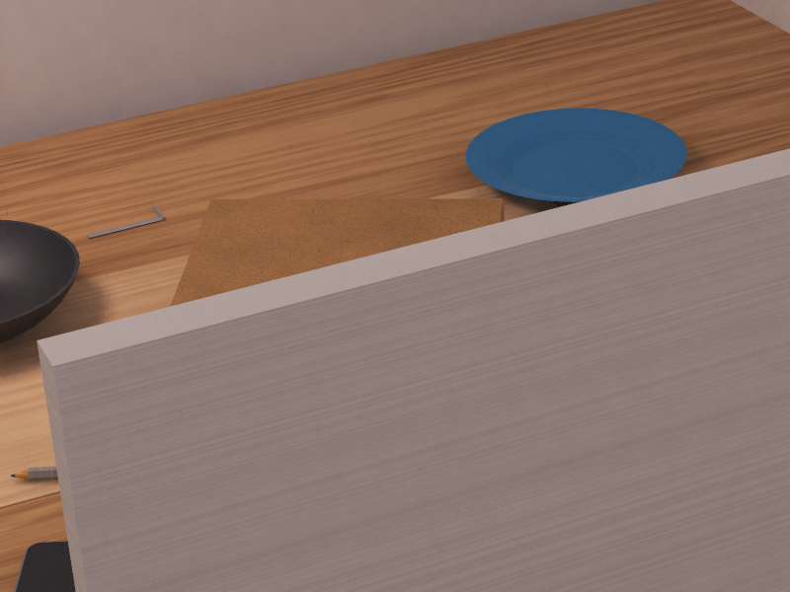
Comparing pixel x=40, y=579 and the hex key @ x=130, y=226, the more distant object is the hex key @ x=130, y=226.
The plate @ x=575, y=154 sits 1.68m from the camera.
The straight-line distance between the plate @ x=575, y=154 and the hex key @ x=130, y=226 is 0.37m.
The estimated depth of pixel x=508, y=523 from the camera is 0.82m.
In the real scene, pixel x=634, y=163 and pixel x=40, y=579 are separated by 0.67m, point to point.
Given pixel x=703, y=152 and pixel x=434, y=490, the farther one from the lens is pixel x=703, y=152.
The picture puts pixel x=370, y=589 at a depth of 0.80m.
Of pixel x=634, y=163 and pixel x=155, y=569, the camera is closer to pixel x=155, y=569.
